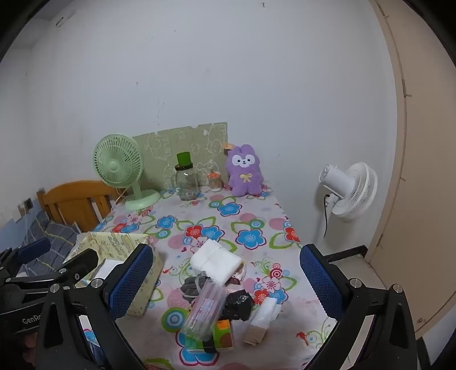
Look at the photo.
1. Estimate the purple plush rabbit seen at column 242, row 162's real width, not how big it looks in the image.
The purple plush rabbit seen at column 242, row 162: about 5 in.
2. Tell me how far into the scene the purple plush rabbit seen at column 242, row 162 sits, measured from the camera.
Around 27 in.
